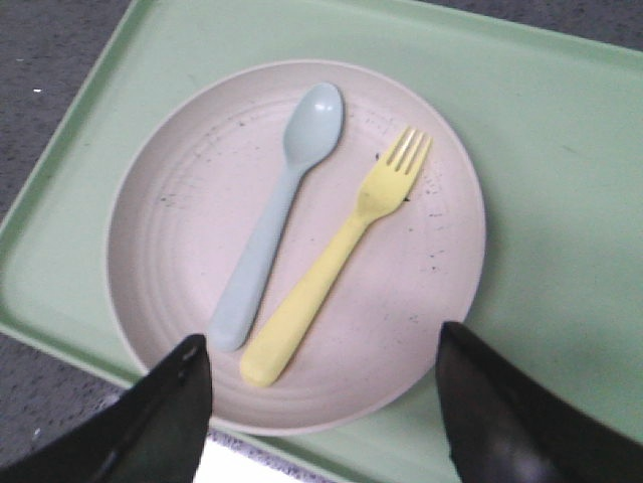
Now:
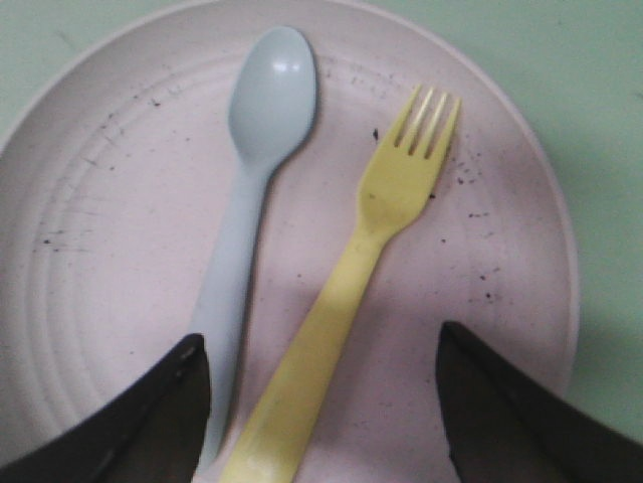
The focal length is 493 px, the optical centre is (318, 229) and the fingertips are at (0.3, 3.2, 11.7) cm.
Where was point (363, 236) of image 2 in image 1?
[355, 218]
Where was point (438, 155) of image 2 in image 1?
[414, 173]
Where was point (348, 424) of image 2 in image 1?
[328, 338]
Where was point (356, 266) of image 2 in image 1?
[347, 235]
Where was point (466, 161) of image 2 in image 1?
[433, 179]
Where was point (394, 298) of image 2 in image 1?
[371, 262]
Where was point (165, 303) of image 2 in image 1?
[226, 246]
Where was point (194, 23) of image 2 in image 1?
[272, 77]
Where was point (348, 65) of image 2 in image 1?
[365, 110]
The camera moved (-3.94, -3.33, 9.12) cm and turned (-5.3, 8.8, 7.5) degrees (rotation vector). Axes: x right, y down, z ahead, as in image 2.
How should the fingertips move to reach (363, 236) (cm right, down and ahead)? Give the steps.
Same point in image 1: (355, 218)
Lens distortion: small
Without the rotation = (355, 218) rotated by (5.3, -8.8, -7.5) degrees = (275, 172)
Shift in x = 275 - 363 = -88 px
Pixels from centre = 275 - 318 = -43 px
Depth = (focal length * move right - pixels from centre * move ahead) / shift = (493 * (-3.94) - (-43) * 9.12) / (-88) = (-1942.42 - (-392.16)) / (-88) = -1550.26 / (-88) = 17.6 cm
Right of the camera = (x - centre x) * depth / focal length = (363 - 318) * 17.6 / 493 = 1.6 cm
Down from the camera = (y - centre y) * depth / focal length = (236 - 229) * 17.6 / 493 = 0.2 cm
Offset = (right, down, depth) - fingertips = (1.6, 0.2, 17.6) - (0.3, 3.2, 11.7) = (1.3, -3.0, 5.9) cm
Is that point where the fingertips would close? no
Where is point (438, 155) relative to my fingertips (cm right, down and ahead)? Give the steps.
Same point in image 1: (414, 173)
Lens distortion: small
Without the rotation = (414, 173) rotated by (5.3, -8.8, -7.5) degrees = (327, 120)
Shift in x = 327 - 438 = -111 px
Pixels from centre = 327 - 318 = 9 px
Depth = (focal length * move right - pixels from centre * move ahead) / shift = (493 * (-3.94) - 9 * 9.12) / (-111) = (-1942.42 - 82.08) / (-111) = -2024.5 / (-111) = 18.2 cm
Right of the camera = (x - centre x) * depth / focal length = (438 - 318) * 18.2 / 493 = 4.4 cm
Down from the camera = (y - centre y) * depth / focal length = (155 - 229) * 18.2 / 493 = -2.7 cm
Offset = (right, down, depth) - fingertips = (4.4, -2.7, 18.2) - (0.3, 3.2, 11.7) = (4.1, -5.9, 6.5) cm
Is that point where the fingertips would close? no
